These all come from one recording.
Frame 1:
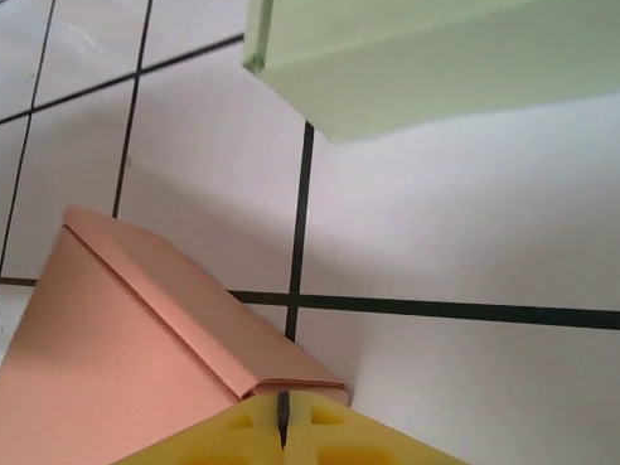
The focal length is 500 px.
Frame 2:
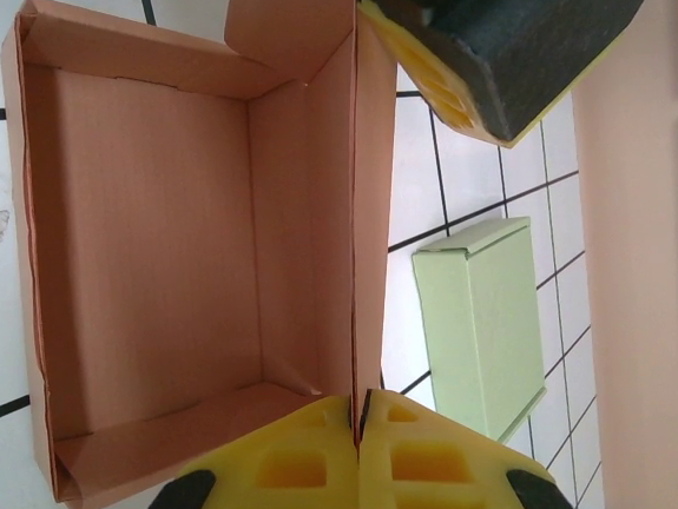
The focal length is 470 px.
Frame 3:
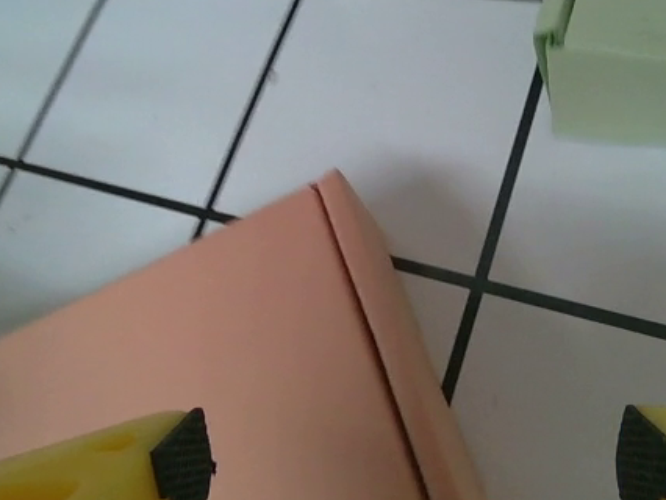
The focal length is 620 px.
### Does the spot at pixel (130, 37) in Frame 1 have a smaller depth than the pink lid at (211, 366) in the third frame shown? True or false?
False

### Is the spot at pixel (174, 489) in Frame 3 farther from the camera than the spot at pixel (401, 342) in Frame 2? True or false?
False

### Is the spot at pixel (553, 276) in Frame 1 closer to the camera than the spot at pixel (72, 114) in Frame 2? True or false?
True

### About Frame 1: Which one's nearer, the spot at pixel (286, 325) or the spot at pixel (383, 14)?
The spot at pixel (383, 14)

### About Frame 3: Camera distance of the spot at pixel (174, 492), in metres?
0.088 m

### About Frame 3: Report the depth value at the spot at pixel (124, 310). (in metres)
0.172 m

